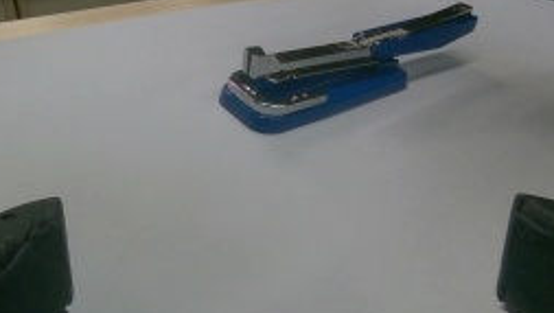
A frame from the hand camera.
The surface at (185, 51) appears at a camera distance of 37 cm.
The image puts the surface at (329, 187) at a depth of 25 cm.
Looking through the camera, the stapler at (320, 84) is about 31 cm away.
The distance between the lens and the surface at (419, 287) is 20 cm.
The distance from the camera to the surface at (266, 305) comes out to 18 cm.
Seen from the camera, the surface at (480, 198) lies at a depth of 26 cm.
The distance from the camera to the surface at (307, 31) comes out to 43 cm.
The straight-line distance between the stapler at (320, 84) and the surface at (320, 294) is 16 cm.
